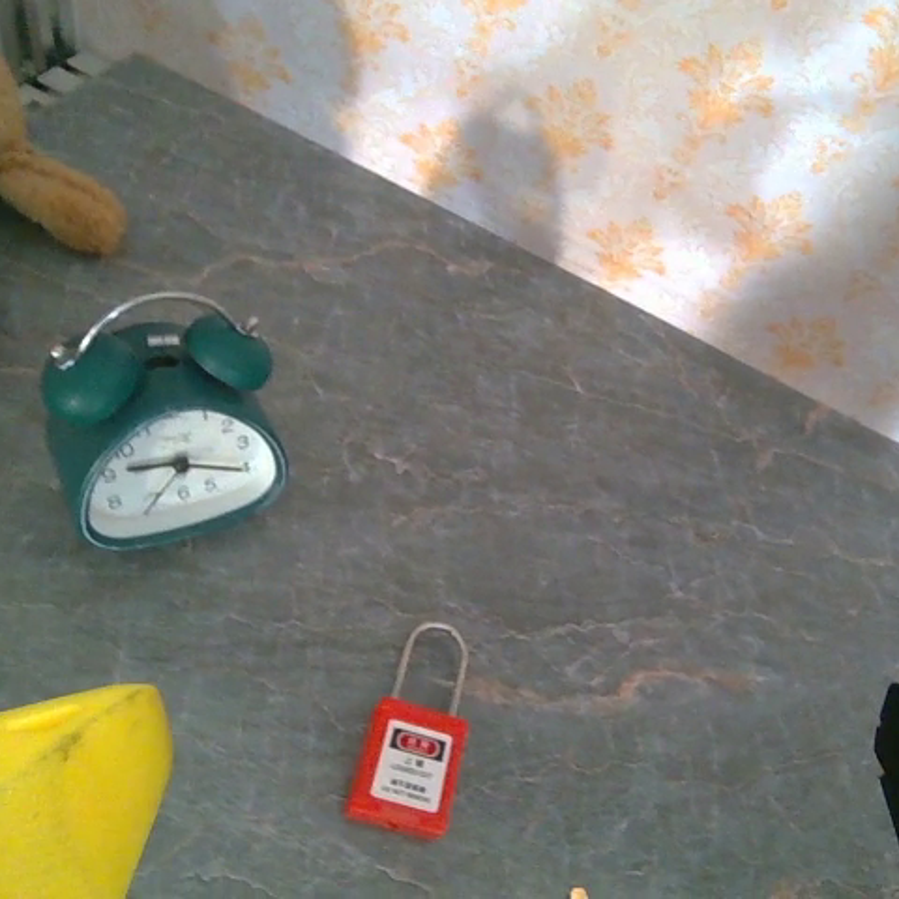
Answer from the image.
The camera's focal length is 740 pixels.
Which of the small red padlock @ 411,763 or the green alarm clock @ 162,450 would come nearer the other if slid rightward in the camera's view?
the green alarm clock
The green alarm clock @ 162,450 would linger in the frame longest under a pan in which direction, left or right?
left
